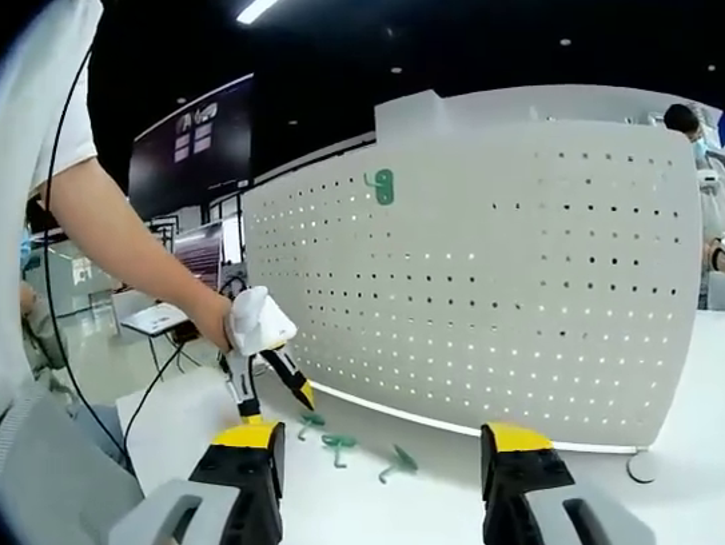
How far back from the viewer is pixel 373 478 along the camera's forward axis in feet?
0.822

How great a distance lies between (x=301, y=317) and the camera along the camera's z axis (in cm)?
46.6

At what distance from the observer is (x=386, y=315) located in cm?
36.1

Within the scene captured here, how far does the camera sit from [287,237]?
18.07 inches

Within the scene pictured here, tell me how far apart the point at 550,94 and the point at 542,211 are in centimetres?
287.6

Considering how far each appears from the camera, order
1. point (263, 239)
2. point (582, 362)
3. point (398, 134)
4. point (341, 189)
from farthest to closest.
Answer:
1. point (398, 134)
2. point (263, 239)
3. point (341, 189)
4. point (582, 362)

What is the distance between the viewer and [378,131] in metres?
2.930

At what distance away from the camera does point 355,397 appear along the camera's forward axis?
0.419m

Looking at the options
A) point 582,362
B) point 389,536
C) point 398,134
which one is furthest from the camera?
point 398,134

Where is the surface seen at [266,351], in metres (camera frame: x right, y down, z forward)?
(-0.138, 0.111, 0.375)

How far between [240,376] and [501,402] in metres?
0.322

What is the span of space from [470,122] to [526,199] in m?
2.806

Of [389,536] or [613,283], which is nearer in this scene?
[389,536]

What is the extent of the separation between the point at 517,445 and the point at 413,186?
286mm

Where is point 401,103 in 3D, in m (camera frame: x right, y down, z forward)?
(0.402, -1.900, 2.735)

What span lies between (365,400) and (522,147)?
1.322ft

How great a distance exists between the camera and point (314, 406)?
1.345 ft

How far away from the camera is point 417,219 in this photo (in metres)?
0.316

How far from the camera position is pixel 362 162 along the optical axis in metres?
0.349

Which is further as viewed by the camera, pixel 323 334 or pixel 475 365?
pixel 323 334

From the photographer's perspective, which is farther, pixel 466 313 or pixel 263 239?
pixel 263 239

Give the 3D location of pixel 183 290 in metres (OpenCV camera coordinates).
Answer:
(-0.232, 0.019, 0.313)

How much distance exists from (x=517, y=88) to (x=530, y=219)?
9.562 ft
